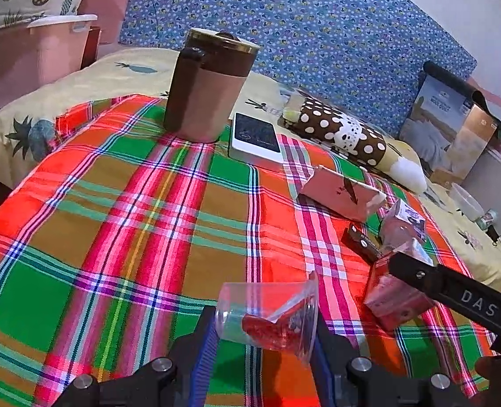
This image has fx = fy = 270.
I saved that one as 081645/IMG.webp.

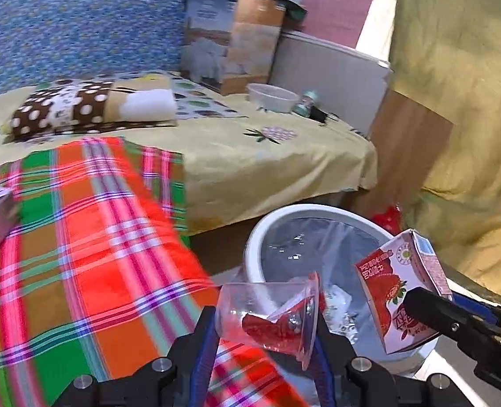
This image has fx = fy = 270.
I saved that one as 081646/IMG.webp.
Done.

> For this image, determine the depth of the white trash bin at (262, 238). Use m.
around 0.286 metres
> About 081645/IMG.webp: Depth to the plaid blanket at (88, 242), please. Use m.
around 0.155 metres
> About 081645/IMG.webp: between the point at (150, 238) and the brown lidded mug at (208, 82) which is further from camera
the brown lidded mug at (208, 82)
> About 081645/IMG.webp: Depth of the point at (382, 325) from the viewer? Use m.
around 0.188 metres
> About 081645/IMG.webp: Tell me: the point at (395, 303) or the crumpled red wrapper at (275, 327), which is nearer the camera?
the crumpled red wrapper at (275, 327)
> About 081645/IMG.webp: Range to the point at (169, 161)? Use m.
around 0.260 metres
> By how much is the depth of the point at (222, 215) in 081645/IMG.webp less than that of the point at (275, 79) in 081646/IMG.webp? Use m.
1.098 metres
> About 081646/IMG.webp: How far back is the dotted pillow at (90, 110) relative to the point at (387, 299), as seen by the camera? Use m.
around 0.429 metres
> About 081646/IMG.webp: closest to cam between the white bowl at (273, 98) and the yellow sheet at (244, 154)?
the yellow sheet
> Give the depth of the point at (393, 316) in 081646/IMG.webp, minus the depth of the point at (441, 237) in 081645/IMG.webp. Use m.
-0.238 metres
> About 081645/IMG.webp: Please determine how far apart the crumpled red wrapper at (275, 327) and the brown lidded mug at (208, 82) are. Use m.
around 0.264 metres
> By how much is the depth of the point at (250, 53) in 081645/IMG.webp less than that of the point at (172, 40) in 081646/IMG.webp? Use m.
0.948 metres
